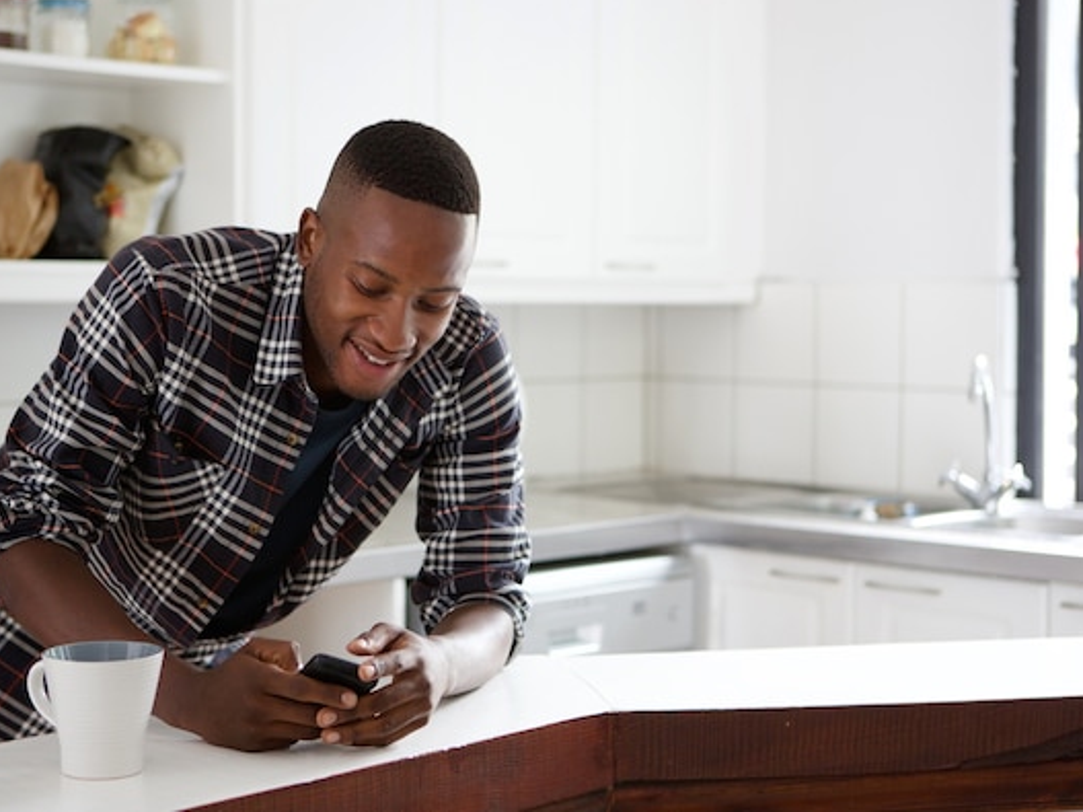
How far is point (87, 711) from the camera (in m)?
1.244
